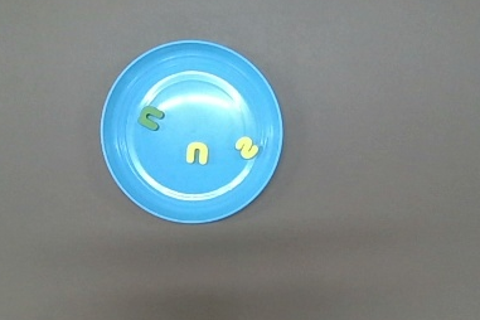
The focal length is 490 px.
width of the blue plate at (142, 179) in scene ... 20.1 cm
